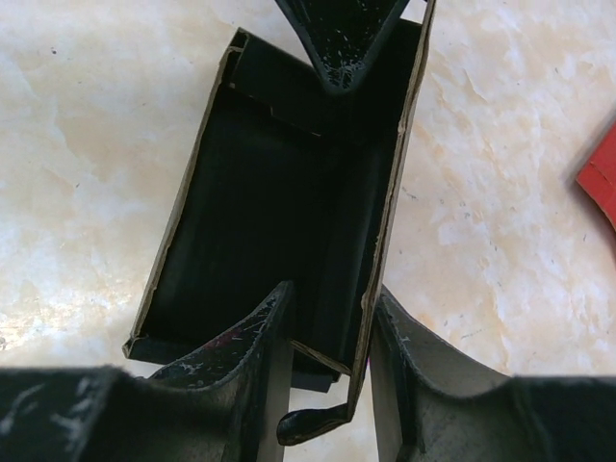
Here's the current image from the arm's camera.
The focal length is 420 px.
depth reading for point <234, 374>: 2.8 inches
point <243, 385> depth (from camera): 2.6 inches
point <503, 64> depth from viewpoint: 11.1 inches
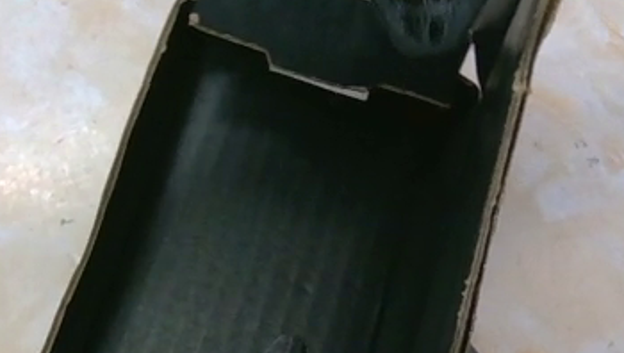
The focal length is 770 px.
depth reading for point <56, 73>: 9.4 inches
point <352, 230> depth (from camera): 8.0 inches
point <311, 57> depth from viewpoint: 8.1 inches
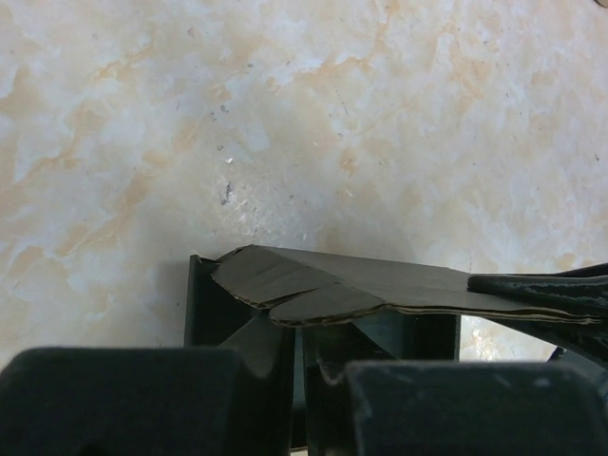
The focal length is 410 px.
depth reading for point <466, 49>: 11.3 inches
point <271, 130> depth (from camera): 8.3 inches
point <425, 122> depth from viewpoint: 10.3 inches
